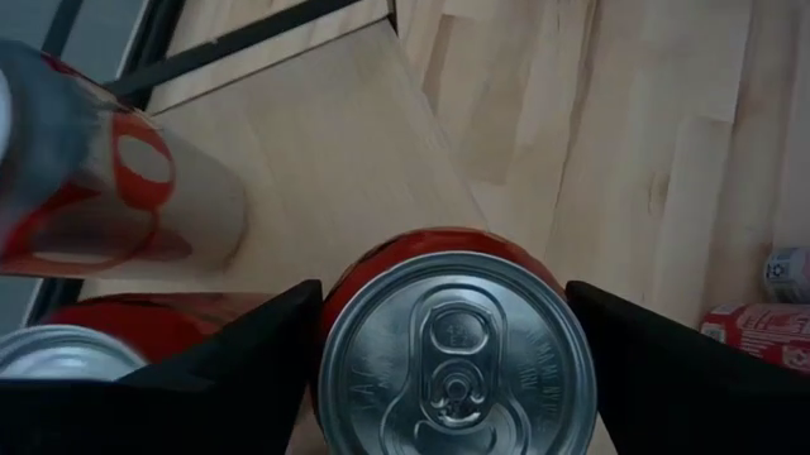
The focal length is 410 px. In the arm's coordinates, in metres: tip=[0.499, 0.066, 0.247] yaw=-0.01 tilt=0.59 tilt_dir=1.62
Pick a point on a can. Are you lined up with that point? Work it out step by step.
Can: at (457, 368)
Spot straight below the gripper: (445, 302)
Error right in the picture: about 0.000 m
Error up in the picture: about -0.014 m
Picture right, in the arm's axes = (cos(yaw), sin(yaw)) = (cos(-0.01), sin(-0.01)) = (1.000, -0.010)
Picture up, in the arm's axes = (-sin(yaw), cos(yaw)) = (0.010, 1.000)
Move = error right * picture right + error up * picture up = 0.000 * (1.000, -0.010) + (-0.014) * (0.010, 1.000) = (0.000, -0.014) m
New position = tip + move = (0.499, 0.066) + (0.000, -0.014) = (0.499, 0.052) m
Length of the move = sqrt(0.000^2 + (-0.014)^2) = 0.014 m
Lined up (within 0.02 m)? 0.014 < 0.02, so yes
